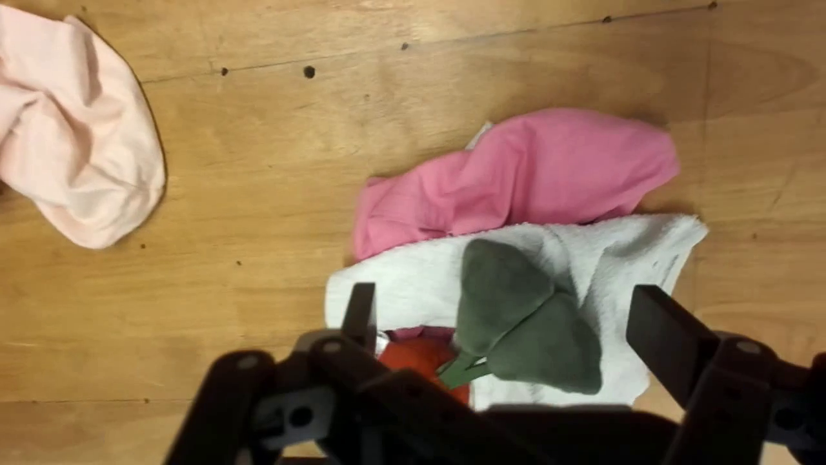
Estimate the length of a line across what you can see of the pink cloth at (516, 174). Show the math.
Actual size: about 22.5 cm
Endpoints: (359, 200), (674, 148)
Size in the image = sqrt((674 - 359)^2 + (200 - 148)^2) = 319 px
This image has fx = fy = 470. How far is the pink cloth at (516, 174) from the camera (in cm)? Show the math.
Depth = focal length * actual size / size in the image = 470 * 22.5 / 319 = 33.2 cm
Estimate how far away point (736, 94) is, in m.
0.333
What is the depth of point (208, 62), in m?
0.379
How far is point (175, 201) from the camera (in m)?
0.420
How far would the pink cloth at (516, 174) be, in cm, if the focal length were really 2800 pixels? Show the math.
Depth = focal length * actual size / size in the image = 2800 * 22.5 / 319 = 197.5 cm
